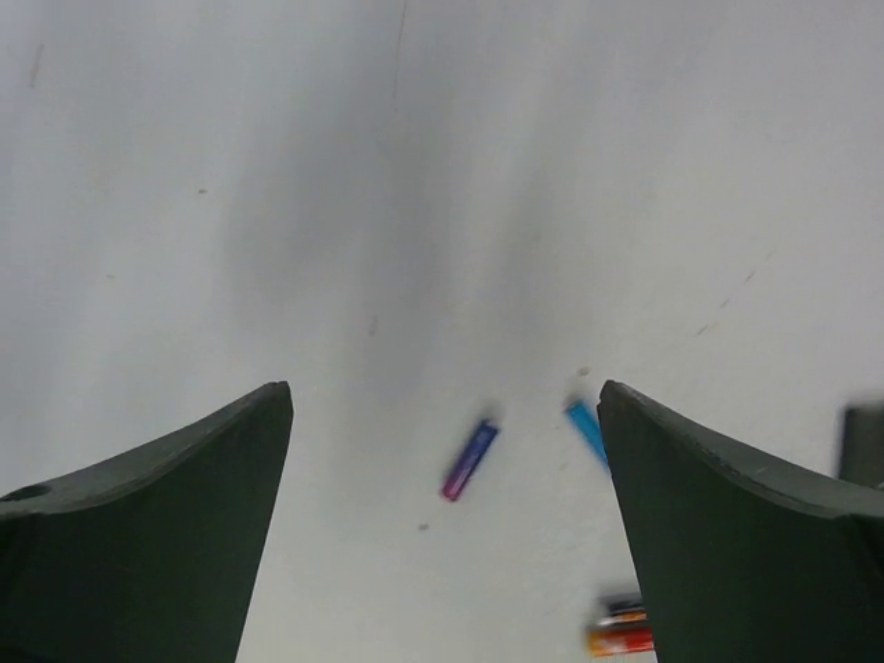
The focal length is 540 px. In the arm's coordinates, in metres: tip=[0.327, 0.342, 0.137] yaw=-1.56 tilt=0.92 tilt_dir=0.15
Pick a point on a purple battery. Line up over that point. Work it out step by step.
Purple battery: pixel (486, 431)
Spot straight below the gripper: (491, 373)
Gap right in the picture ≈ -0.002 m
Gap up in the picture ≈ -0.028 m
Picture right, in the arm's axes = (cos(yaw), sin(yaw)) = (cos(-1.56), sin(-1.56)) = (0.011, -1.000)
Picture up, in the arm's axes = (-sin(yaw), cos(yaw)) = (1.000, 0.011)
Move = gap right × picture right + gap up × picture up = -0.002 × (0.011, -1.000) + (-0.028) × (1.000, 0.011) = (-0.028, 0.002) m
Target = tip + move = (0.327, 0.342) + (-0.028, 0.002) = (0.299, 0.344) m
Distance to move = √((-0.028)² + 0.002²) = 0.028 m
Lined up before moving (within 0.02 m)? 0.028 ≥ 0.02, so no
